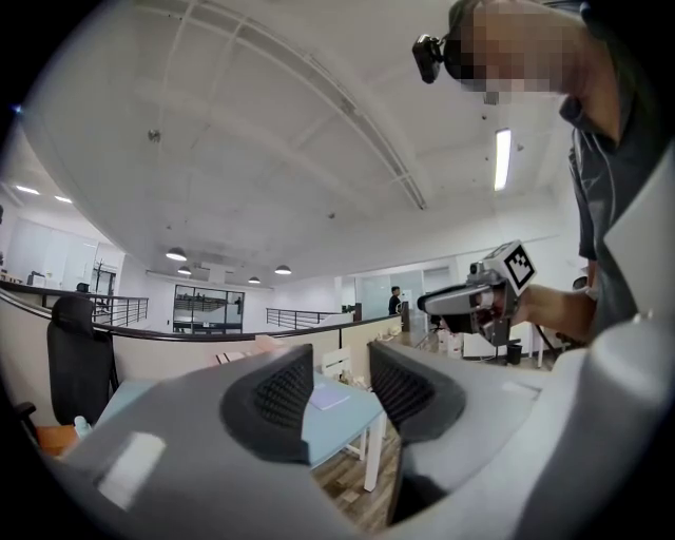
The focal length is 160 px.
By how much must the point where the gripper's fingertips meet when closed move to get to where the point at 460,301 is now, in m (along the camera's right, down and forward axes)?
(0.156, -0.008, 0.071)

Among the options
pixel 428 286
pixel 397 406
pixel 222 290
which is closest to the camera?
pixel 397 406

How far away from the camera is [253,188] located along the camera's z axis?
9.763 ft

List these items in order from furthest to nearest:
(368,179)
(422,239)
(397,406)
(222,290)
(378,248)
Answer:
1. (222,290)
2. (378,248)
3. (422,239)
4. (368,179)
5. (397,406)

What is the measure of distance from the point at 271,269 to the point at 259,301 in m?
1.49

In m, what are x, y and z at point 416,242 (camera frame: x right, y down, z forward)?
(1.788, -0.588, 3.443)

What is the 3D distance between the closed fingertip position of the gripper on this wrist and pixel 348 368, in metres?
1.55

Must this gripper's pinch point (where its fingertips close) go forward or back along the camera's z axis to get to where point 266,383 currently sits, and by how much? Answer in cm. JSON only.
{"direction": "back", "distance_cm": 5.4}

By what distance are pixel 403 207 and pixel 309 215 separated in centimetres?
245.8

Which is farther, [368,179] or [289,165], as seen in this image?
[368,179]

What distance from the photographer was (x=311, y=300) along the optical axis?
18.338 feet

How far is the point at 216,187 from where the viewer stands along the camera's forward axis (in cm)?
271.4

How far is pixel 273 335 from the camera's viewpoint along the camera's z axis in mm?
1102

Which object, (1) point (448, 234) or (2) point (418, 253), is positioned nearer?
(1) point (448, 234)

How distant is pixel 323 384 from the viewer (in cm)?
83.6

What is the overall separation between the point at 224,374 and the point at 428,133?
2.93 m

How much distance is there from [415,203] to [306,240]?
3.68 meters

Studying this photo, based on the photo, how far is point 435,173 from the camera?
2.44 meters

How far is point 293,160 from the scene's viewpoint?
230.2cm

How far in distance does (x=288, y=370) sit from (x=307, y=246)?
18.870 ft

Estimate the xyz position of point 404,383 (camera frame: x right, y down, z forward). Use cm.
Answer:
(2.9, 5.1, 5.8)

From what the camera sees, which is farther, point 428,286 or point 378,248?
point 428,286

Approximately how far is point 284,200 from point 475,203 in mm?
4291

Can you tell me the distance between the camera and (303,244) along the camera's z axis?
561.1 cm

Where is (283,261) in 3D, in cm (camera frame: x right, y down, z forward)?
(-235.4, -26.4, 643.6)

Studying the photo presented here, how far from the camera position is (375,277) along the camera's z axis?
5.61m

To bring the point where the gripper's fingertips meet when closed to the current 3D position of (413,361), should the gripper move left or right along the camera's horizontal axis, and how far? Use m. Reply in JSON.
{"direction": "right", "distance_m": 0.023}
